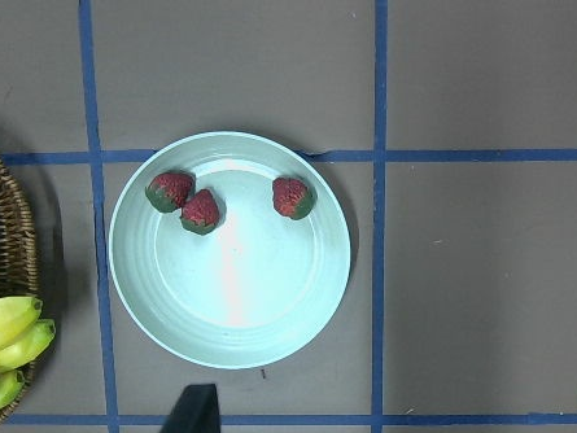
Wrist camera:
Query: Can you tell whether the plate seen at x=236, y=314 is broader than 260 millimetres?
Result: No
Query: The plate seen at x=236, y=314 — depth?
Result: Depth: 52.8 centimetres.
